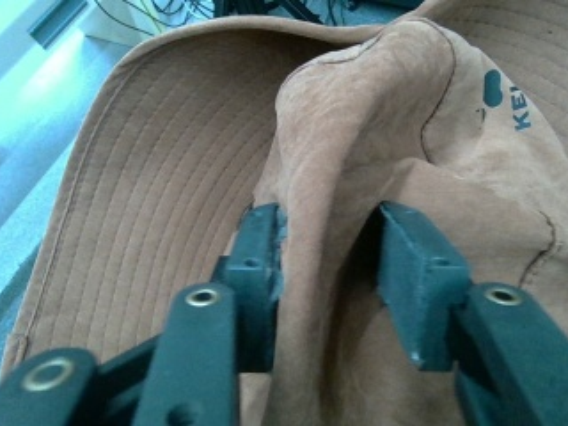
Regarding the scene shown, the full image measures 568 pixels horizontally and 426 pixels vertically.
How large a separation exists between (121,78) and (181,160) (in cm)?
5.0

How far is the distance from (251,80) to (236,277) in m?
0.148

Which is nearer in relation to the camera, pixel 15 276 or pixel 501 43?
pixel 501 43

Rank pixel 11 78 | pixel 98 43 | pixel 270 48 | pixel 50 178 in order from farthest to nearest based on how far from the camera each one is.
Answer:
1. pixel 98 43
2. pixel 50 178
3. pixel 11 78
4. pixel 270 48

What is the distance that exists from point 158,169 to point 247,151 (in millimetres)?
49

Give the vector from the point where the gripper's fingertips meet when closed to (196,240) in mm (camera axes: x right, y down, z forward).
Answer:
(-62, 8, 107)

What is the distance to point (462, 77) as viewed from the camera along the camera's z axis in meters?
0.109

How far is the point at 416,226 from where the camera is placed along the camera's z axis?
0.086 metres

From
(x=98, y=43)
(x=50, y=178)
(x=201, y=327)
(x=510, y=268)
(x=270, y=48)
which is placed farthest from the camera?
(x=98, y=43)

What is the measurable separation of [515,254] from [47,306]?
0.208 metres

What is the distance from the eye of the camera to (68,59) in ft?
5.759

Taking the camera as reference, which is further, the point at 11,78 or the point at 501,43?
the point at 11,78

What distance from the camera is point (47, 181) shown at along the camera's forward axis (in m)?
1.444

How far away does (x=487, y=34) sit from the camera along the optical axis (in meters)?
0.183

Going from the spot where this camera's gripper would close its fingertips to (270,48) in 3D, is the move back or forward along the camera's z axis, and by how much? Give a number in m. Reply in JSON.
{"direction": "forward", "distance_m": 0.068}

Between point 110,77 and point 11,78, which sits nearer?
point 110,77

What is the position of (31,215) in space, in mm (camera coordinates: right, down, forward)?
(-906, 10, 1389)

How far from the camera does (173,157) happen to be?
0.210 metres

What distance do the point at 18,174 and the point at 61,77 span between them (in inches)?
19.72

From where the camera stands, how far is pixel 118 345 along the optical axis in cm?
20.7

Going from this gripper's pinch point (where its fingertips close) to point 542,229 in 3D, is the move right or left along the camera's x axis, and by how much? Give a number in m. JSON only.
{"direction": "right", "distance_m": 0.050}

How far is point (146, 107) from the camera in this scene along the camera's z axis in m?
0.195

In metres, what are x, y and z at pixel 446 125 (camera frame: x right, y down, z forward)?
(0.051, -0.028, 0.121)

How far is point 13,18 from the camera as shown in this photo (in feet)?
3.405

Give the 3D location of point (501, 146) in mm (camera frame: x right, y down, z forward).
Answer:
(78, -24, 135)

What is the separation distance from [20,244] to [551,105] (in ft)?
5.147

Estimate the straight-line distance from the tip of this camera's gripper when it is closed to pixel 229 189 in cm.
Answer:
11.8
